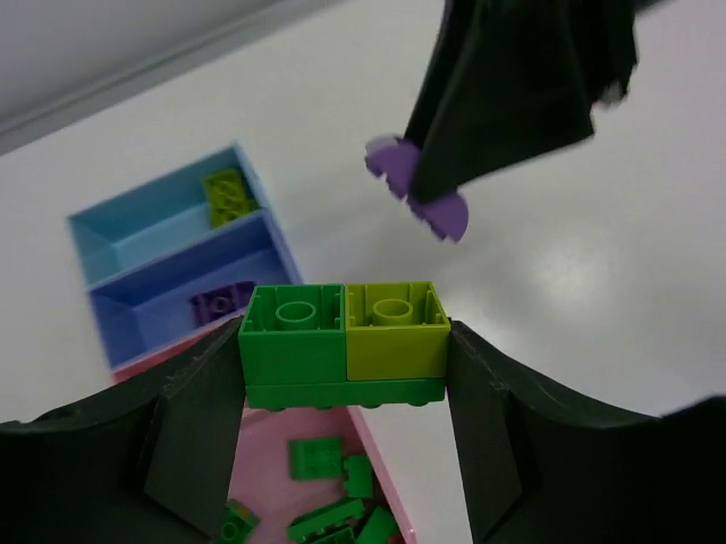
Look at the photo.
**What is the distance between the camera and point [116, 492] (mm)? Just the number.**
67

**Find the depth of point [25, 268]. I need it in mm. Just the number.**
456

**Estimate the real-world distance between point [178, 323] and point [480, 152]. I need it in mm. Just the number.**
344

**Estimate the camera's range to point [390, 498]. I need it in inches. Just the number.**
12.6

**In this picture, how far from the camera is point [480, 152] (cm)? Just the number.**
19.7

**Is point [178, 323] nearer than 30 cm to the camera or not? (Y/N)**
N

